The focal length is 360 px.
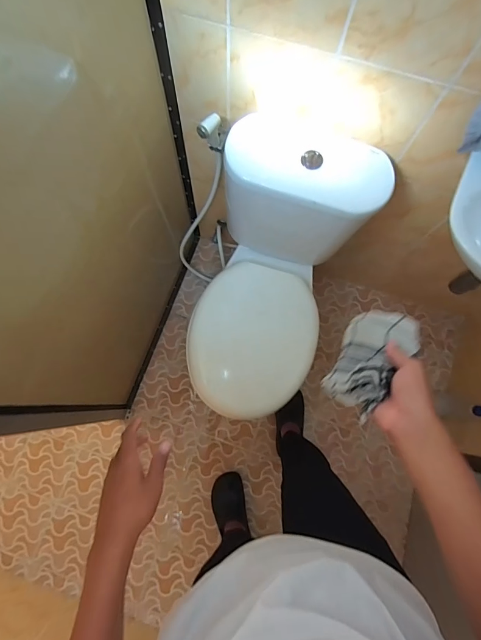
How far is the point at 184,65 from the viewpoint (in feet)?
2.407

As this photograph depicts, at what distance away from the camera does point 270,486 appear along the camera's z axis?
51.70 inches

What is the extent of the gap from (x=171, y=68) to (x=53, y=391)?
79.5 centimetres

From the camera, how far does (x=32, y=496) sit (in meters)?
1.309

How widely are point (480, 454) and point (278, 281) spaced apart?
853 mm

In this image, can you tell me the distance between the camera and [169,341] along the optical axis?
1.436m

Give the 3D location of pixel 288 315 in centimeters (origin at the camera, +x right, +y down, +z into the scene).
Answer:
(13.4, -1.3, 100.4)

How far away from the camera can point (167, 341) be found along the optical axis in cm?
143.6

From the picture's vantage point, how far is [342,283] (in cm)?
146.8

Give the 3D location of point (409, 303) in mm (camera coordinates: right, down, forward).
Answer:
(675, -67, 1447)

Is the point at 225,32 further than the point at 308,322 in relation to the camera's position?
No

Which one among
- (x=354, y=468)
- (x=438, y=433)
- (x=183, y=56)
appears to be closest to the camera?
(x=438, y=433)

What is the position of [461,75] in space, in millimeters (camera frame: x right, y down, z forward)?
(371, -412, 606)

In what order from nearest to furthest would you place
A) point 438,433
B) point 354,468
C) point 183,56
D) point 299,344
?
point 438,433, point 183,56, point 299,344, point 354,468

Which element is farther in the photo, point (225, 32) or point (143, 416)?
point (143, 416)

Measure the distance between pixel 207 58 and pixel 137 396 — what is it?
1102mm

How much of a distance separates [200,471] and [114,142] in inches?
43.72

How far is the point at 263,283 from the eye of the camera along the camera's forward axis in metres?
0.999

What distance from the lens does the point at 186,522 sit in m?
1.295

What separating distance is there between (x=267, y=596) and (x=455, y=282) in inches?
35.76

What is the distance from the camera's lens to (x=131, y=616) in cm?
120.1

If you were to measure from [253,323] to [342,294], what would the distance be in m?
0.624

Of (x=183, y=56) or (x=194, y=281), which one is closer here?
(x=183, y=56)
